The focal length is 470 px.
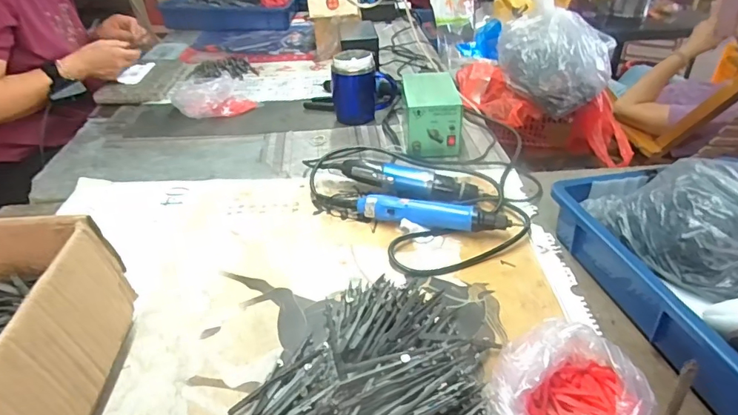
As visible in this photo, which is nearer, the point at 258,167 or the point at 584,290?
the point at 584,290

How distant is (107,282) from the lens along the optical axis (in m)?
0.470

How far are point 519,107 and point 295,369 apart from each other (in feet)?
2.261

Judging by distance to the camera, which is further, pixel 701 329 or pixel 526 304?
pixel 526 304

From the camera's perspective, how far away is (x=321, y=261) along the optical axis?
0.611 metres

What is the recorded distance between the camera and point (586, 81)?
91.6cm

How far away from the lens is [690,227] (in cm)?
46.5

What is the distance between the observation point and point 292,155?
2.796ft

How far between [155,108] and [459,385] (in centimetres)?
88.6

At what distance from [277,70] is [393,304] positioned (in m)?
0.859

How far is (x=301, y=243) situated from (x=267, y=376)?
0.207 meters

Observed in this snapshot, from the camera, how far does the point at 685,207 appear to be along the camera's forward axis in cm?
47.9

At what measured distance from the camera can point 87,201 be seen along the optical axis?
2.380 ft

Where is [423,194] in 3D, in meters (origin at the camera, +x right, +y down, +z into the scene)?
(0.081, -0.019, 0.706)

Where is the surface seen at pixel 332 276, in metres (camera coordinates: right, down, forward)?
(-0.046, 0.085, 0.589)

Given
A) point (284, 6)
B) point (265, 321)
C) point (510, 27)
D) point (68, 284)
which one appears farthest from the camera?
point (284, 6)

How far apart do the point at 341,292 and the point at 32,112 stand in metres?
0.817

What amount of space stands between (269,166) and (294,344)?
392 mm

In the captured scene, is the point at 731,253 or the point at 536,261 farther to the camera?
the point at 536,261

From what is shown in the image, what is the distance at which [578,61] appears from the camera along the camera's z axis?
900 millimetres

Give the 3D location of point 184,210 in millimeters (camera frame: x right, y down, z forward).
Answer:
(-278, 4, 717)

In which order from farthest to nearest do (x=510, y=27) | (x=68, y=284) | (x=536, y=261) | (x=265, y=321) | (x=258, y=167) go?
1. (x=510, y=27)
2. (x=258, y=167)
3. (x=536, y=261)
4. (x=265, y=321)
5. (x=68, y=284)

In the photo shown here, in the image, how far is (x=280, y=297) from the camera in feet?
1.855
